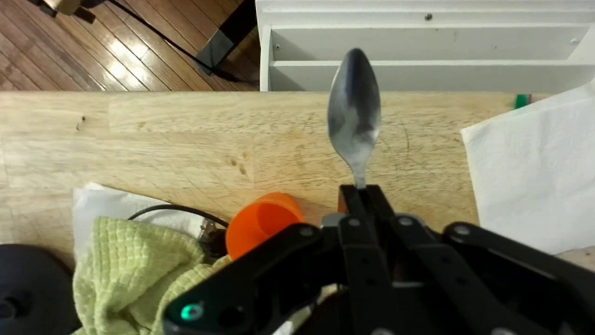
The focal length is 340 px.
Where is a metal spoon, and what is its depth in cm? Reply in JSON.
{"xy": [354, 107], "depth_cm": 15.2}
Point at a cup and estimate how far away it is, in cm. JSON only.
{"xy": [248, 230], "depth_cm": 34.2}
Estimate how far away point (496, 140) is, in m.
0.364
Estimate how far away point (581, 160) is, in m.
0.361
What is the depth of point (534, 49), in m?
0.471
